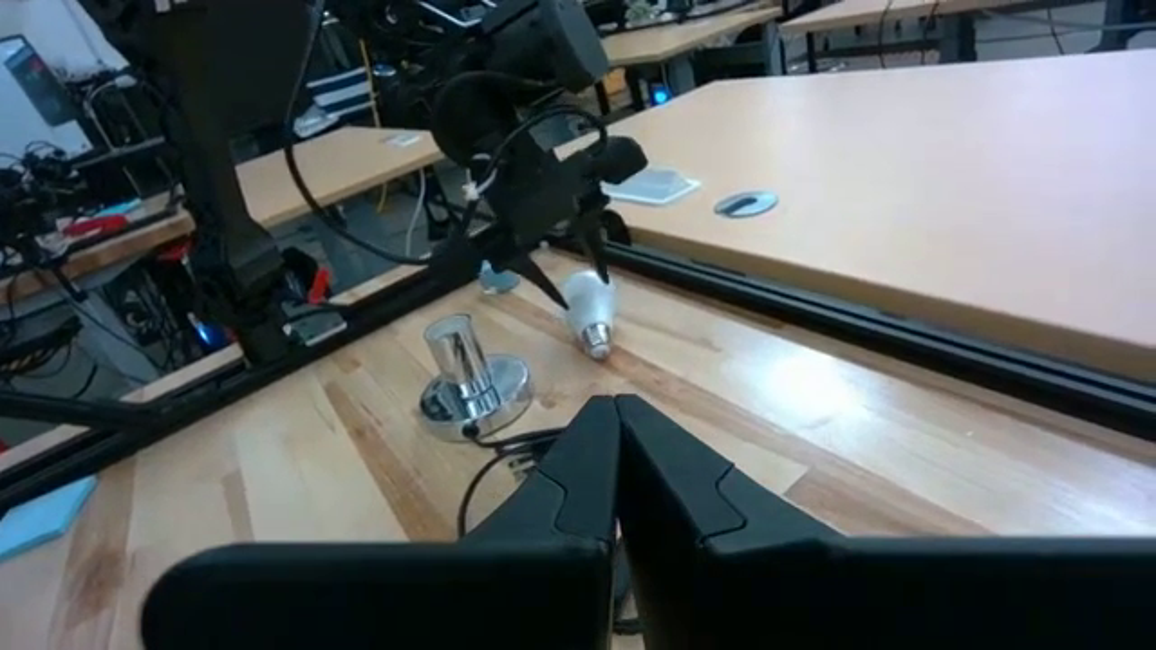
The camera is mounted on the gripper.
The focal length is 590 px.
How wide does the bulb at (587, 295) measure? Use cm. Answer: 4.3cm.
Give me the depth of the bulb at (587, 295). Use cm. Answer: 54.1cm.
